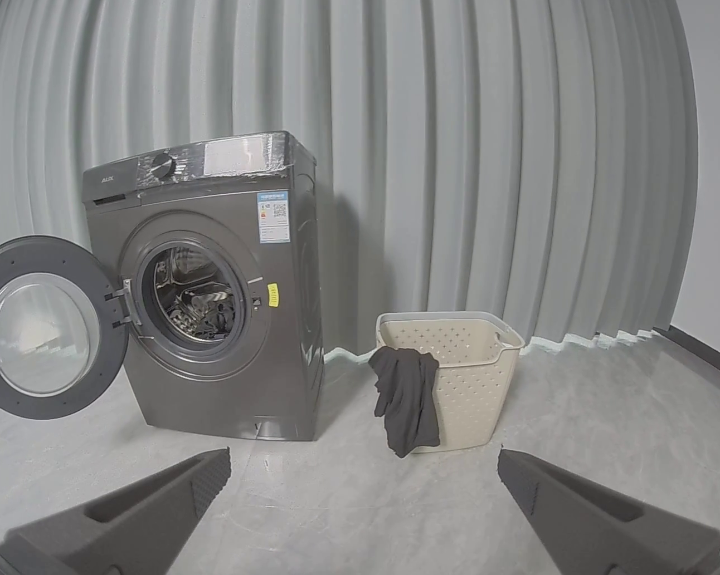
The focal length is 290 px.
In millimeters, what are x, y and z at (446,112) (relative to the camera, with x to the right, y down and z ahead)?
(344, -704, 1041)

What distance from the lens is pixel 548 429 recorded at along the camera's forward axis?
2.667 ft

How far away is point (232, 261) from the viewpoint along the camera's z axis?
650 millimetres

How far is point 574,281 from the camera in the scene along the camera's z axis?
1255 mm

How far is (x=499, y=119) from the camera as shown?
3.449ft

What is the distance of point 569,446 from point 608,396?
0.42 meters

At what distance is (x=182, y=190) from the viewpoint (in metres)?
0.59

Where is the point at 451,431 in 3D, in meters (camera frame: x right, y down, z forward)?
(0.260, 0.407, 0.741)

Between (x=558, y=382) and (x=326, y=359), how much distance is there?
1050 mm

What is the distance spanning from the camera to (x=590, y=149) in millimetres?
1058

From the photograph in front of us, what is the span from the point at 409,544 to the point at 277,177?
864 mm

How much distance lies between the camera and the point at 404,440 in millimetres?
635

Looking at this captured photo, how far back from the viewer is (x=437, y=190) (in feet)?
3.78

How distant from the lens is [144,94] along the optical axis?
968 mm

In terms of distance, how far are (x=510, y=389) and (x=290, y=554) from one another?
97.6 centimetres

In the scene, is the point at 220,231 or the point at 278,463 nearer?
the point at 220,231

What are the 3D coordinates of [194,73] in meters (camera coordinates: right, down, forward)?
(-0.689, -0.913, 0.956)

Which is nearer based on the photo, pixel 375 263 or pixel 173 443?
pixel 173 443

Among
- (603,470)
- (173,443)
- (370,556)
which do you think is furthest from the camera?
(173,443)

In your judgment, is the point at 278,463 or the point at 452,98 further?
the point at 452,98

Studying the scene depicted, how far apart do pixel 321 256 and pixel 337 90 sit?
0.69 meters

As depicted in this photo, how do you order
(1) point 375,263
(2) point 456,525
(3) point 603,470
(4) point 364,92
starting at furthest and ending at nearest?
(1) point 375,263 > (4) point 364,92 > (3) point 603,470 > (2) point 456,525

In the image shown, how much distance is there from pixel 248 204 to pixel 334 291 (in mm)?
724
